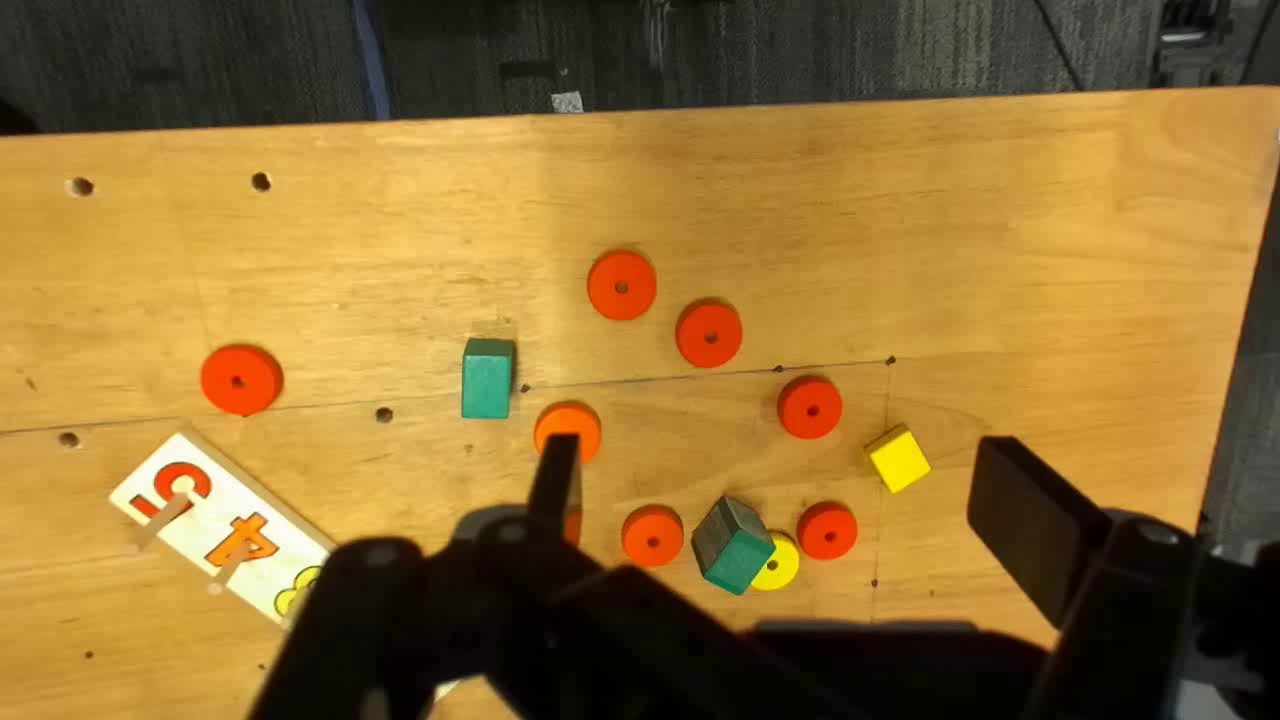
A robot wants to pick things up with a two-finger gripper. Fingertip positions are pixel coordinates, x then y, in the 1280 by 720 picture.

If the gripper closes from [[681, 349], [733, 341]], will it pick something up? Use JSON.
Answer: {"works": false, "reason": "too_narrow"}

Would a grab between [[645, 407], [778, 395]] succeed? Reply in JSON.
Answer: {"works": false, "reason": "misses"}

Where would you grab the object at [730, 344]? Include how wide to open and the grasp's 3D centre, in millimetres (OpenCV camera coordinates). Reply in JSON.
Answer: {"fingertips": [[664, 365], [749, 298]], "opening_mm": 60, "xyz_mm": [36, -18, 407]}

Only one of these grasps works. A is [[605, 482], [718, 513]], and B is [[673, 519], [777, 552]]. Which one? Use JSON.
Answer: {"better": "B", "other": "finger_hits_object"}

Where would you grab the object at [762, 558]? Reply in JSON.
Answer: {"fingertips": [[660, 537], [790, 517]]}

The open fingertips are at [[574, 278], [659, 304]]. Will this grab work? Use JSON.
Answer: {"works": true}

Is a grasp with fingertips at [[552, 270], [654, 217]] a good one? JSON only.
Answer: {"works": false, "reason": "slips"}

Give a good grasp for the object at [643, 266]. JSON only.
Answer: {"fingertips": [[572, 306], [672, 255]]}

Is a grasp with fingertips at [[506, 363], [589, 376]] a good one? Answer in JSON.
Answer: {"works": false, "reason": "finger_hits_object"}

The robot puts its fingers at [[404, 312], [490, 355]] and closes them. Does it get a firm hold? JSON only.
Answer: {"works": false, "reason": "finger_hits_object"}

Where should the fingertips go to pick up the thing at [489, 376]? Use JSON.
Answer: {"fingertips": [[445, 366], [532, 371]]}

